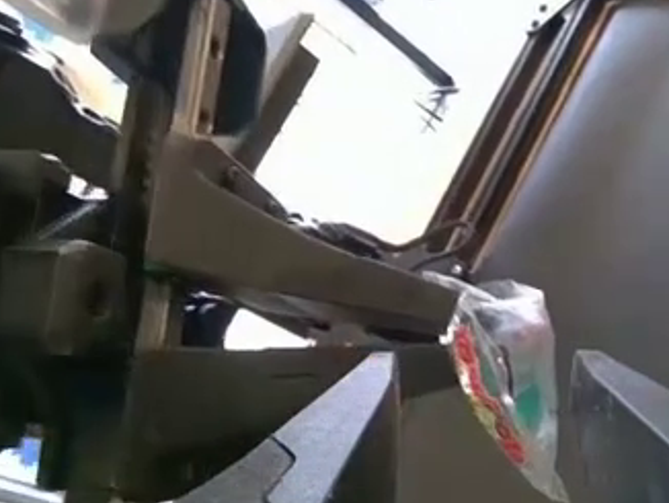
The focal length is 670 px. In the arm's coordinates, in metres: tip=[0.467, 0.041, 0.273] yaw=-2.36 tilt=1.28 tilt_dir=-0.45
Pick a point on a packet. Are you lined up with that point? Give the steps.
Packet: at (505, 378)
Spot straight below the gripper: right of the image
Gap right in the image ~ -0.008 m
Gap up in the image ~ 0.009 m
Image right, in the arm's axes = (cos(yaw), sin(yaw)) = (cos(-2.36), sin(-2.36)) = (-0.710, -0.704)
Image up, in the arm's axes = (-sin(yaw), cos(yaw)) = (0.704, -0.710)
Move = gap right * image right + gap up * image up = -0.008 * (-0.710, -0.704) + 0.009 * (0.704, -0.710) = (0.012, -0.001) m
Target = tip + move = (0.467, 0.041) + (0.012, -0.001) = (0.479, 0.040) m
Length of the move = sqrt(0.012**2 + (-0.001)**2) = 0.012 m
Lined up (within 0.02 m)? 0.012 < 0.02, so yes
